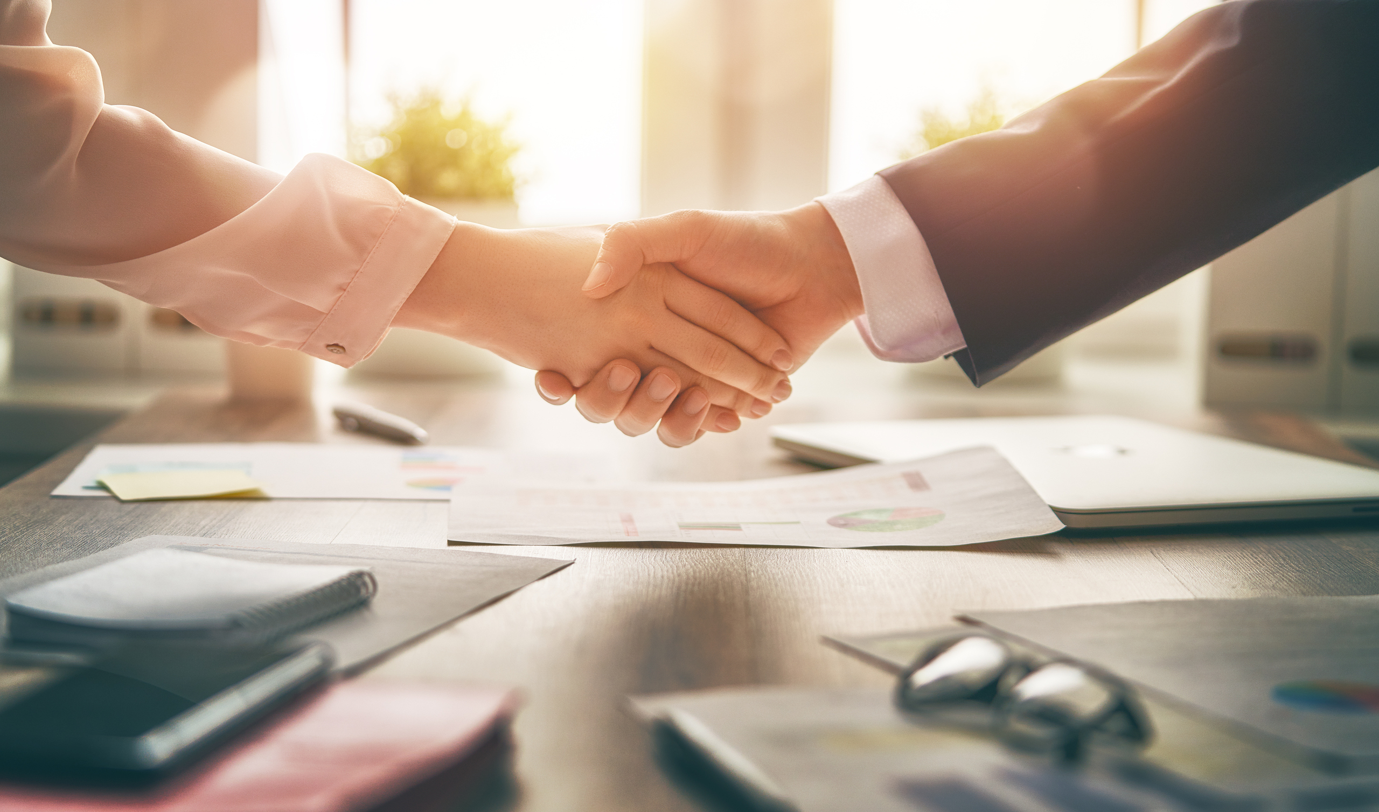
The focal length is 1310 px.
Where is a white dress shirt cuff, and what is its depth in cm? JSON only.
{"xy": [894, 276], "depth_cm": 75.1}
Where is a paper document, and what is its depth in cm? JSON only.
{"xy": [768, 506], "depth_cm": 66.1}
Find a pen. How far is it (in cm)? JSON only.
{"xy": [378, 424], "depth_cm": 86.6}
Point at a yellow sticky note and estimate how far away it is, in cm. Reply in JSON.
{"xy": [182, 485], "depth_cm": 67.9}
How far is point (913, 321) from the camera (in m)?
0.768
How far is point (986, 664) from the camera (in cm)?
40.3
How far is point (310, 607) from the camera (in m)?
0.459
